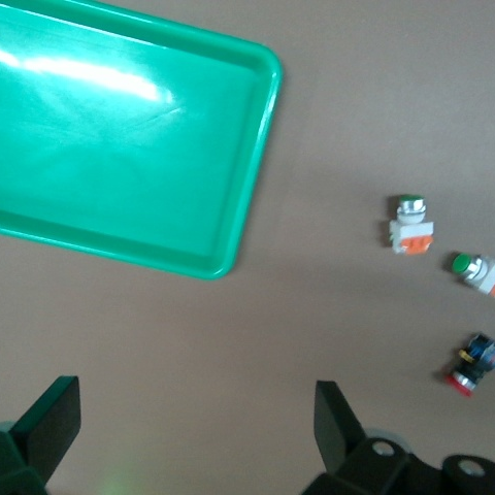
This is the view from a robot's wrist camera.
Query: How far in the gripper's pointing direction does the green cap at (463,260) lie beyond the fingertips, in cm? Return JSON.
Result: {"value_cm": 31.0}
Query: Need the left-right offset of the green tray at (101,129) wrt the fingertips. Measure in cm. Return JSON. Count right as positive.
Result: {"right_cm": -12.2}
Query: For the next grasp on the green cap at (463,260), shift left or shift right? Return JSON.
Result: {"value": "right"}
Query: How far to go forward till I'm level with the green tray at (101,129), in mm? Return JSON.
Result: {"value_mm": 285}
